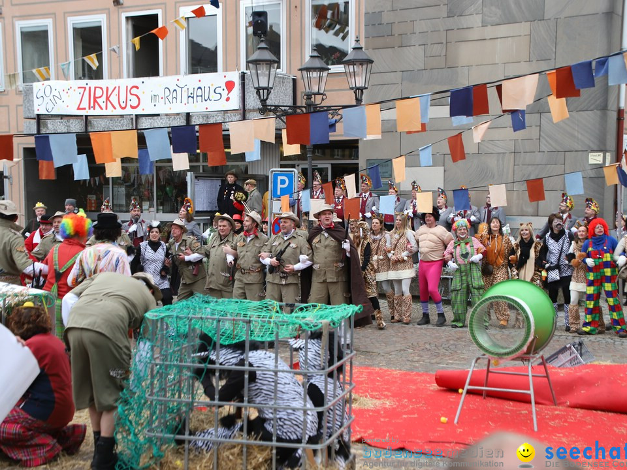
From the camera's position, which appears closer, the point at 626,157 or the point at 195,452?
the point at 195,452

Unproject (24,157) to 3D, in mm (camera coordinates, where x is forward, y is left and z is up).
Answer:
(19521, 7821, 2095)

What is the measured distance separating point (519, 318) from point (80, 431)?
521 centimetres

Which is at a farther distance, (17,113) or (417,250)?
(17,113)

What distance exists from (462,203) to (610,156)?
445 centimetres

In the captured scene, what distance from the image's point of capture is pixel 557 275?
10.8m

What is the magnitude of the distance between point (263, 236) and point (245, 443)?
5.89 meters

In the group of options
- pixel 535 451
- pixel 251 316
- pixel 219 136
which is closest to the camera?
pixel 535 451

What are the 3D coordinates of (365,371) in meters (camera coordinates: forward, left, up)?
(7.87, -0.57, -1.49)

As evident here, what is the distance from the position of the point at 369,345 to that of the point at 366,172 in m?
6.44

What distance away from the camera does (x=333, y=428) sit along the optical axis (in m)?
4.45

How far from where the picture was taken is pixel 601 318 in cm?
1032

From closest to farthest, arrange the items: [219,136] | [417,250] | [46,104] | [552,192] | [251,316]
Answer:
[251,316] → [219,136] → [417,250] → [552,192] → [46,104]

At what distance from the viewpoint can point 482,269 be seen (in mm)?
11227

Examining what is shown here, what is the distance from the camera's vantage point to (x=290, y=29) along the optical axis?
57.4 ft

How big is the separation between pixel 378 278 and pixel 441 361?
119 inches

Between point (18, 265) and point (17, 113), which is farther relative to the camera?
point (17, 113)

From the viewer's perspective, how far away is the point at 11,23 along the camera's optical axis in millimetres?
19741

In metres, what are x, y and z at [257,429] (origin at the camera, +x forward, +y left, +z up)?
(4.46, 0.35, -1.20)

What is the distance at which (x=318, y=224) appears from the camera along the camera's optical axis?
33.5 feet

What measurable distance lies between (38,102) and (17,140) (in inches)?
89.6

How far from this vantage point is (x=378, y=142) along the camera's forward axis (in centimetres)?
1550

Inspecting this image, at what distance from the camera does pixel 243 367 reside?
14.3ft
